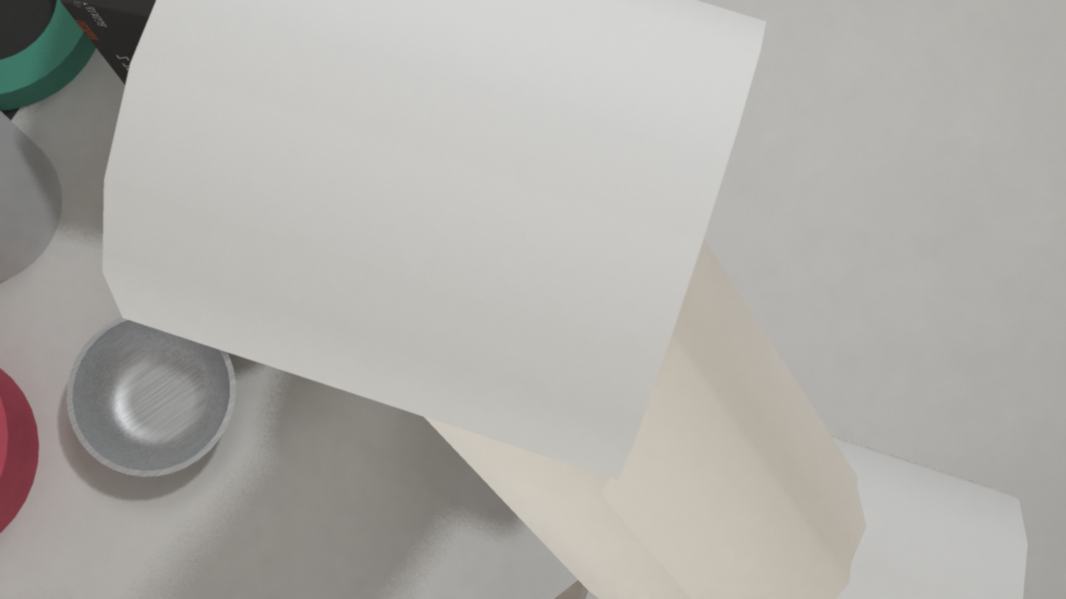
**Question:** Quick one: depth of the bowl near column 149, row 398?
**Answer:** 78.1 centimetres

**Question:** What is the depth value of the spot at pixel column 647, row 225?
**Answer:** 28.2 centimetres

**Question:** Tell me the distance between the camera and the spot at pixel column 562, row 476.
**Answer:** 35.4 centimetres

**Question:** How far is the spot at pixel column 832, row 591 from me, looking through this camera?
**Answer:** 41.0 centimetres

**Question:** Checking: how far is the spot at pixel column 585, row 450 from my camera right now?
**Answer:** 31.4 centimetres

